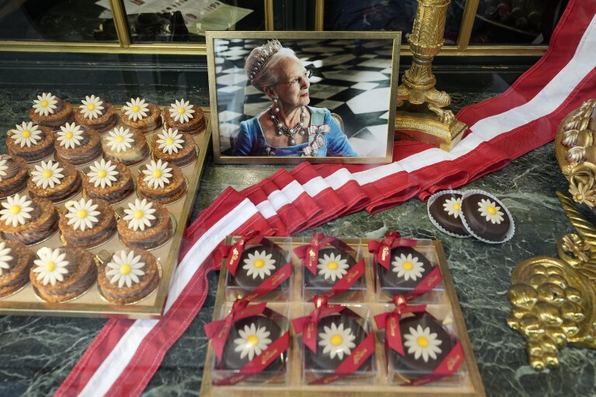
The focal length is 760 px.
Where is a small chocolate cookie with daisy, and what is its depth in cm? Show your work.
Pixel: (62, 273)
Opposite edges: (31, 280), (95, 266)
Size in pixels = sqrt((95 - 31)^2 + (280 - 266)^2) = 66 px
True size ≈ 6.3 cm
Depth = focal length * true size / size in pixels = 760 * 6.3 / 66 = 72.5 cm
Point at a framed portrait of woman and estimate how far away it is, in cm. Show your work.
Pixel: (303, 96)
Opposite edges: (210, 96), (395, 96)
Size in pixels = 395 - 210 = 185 px
True size ≈ 21.0 cm
Depth = focal length * true size / size in pixels = 760 * 21.0 / 185 = 86.3 cm
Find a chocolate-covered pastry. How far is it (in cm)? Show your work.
Pixel: (420, 346)
Opposite edges: (404, 377), (435, 319)
Size in pixels = sqrt((435 - 404)^2 + (377 - 319)^2) = 66 px
True size ≈ 6.0 cm
Depth = focal length * true size / size in pixels = 760 * 6.0 / 66 = 69.1 cm
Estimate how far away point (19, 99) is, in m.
1.051
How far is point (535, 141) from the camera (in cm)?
95.5
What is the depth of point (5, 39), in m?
1.034
